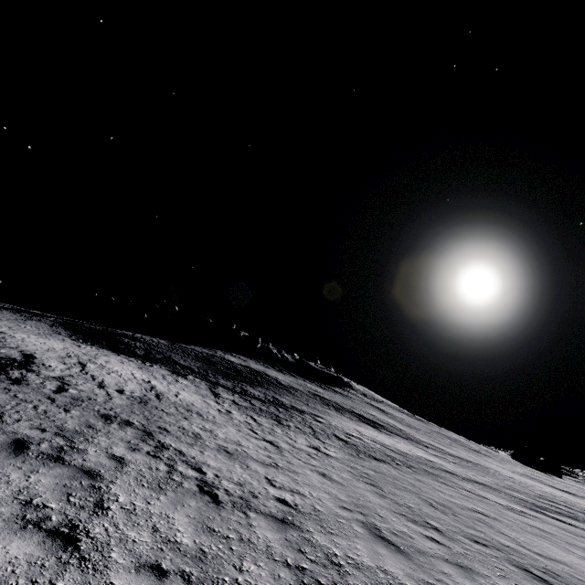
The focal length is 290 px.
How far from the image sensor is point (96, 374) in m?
17.5

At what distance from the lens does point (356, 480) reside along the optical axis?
11523 millimetres

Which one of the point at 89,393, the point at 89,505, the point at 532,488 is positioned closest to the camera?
the point at 89,505

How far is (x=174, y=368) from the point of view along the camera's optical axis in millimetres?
30891

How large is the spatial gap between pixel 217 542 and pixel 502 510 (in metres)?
16.0

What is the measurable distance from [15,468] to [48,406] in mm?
5257

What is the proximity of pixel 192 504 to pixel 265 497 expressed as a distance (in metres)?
2.09

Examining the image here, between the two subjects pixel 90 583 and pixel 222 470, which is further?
pixel 222 470

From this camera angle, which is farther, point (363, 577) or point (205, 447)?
point (205, 447)

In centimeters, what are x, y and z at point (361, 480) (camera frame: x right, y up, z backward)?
(278, -757, -1178)

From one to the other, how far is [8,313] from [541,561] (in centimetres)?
4587

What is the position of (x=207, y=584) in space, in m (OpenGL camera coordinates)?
(-1.12, -3.81, -3.82)

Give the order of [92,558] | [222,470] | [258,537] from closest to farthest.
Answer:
1. [92,558]
2. [258,537]
3. [222,470]

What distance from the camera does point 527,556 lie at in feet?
27.8

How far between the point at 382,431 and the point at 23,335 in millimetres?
35373

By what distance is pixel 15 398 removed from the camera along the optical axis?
934 cm

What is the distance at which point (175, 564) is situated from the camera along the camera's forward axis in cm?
401

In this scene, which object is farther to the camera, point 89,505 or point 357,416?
point 357,416

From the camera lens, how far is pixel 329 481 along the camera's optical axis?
10305 millimetres

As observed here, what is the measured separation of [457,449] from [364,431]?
27140mm

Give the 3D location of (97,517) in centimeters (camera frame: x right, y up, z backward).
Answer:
(-303, -350, -454)

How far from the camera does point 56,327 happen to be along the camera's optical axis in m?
33.1

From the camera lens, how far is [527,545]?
953 cm
